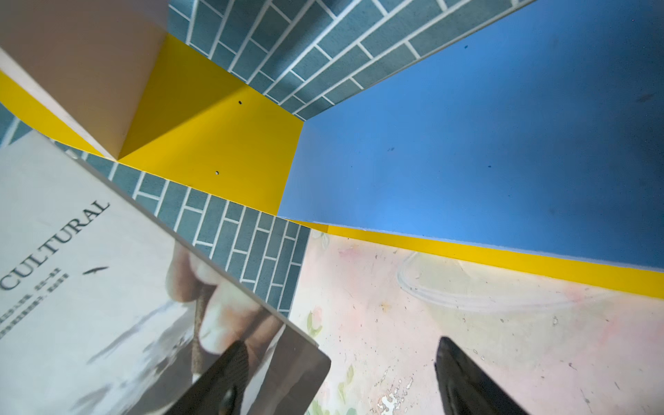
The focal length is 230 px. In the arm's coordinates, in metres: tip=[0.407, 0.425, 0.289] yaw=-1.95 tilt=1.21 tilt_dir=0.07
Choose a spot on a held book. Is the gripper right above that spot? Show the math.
Held book: pixel (72, 269)
Spot straight below the gripper: (526, 358)
Gap right in the image ~ -0.120 m
Gap up in the image ~ 0.042 m
Image right, in the arm's axes = (cos(yaw), sin(yaw)) = (cos(-1.95), sin(-1.95)) = (-0.370, -0.929)
Image up, in the arm's axes = (-sin(yaw), cos(yaw)) = (0.929, -0.370)
Move = gap right * image right + gap up * image up = -0.120 * (-0.370, -0.929) + 0.042 * (0.929, -0.370) = (0.083, 0.096) m
Goal = tip + move = (0.407, 0.425) + (0.083, 0.096) = (0.490, 0.521) m
Length of the move = sqrt(0.083**2 + 0.096**2) = 0.127 m
Lined up (within 0.02 m)? 0.127 >= 0.02, so no
